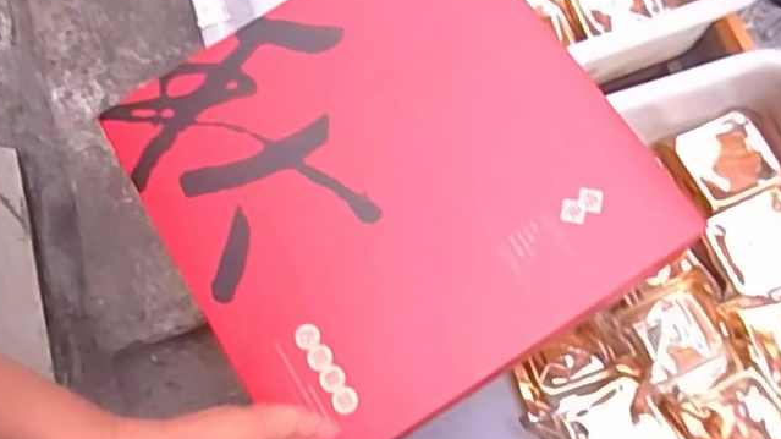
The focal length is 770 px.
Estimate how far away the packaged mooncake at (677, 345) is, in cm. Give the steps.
Edges: (648, 284), (702, 391)
Physical size ≈ 10.6 cm
Apparent size = √((702 − 648)² + (391 − 284)²) = 120 px
Depth = focal length × physical size ÷ apparent size = 770 × 10.6 ÷ 120 = 68.0 cm
